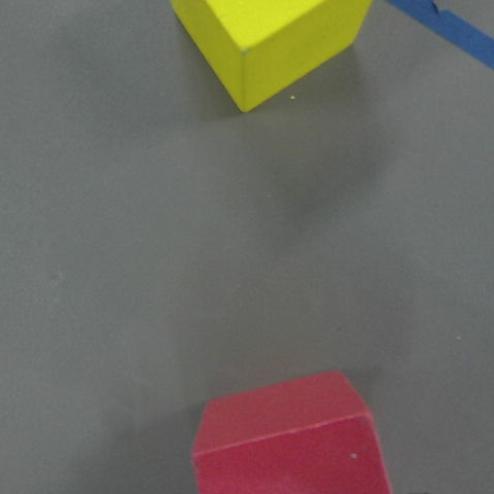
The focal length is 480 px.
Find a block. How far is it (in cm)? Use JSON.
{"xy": [300, 436], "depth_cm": 12.5}
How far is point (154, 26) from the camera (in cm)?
18.0
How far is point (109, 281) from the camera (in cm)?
17.8
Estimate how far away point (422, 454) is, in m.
0.173
